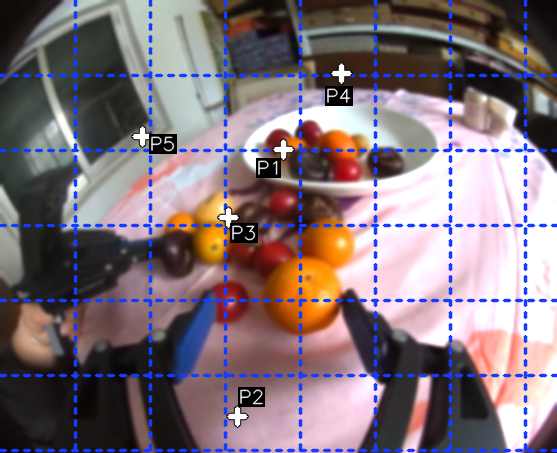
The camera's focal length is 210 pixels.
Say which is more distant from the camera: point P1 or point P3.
Point P1.
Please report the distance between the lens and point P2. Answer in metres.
0.094 meters.
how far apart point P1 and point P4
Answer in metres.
1.146 meters.
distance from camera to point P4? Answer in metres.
0.933 meters.
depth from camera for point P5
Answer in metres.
1.051 meters.
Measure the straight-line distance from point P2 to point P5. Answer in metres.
1.491 meters.
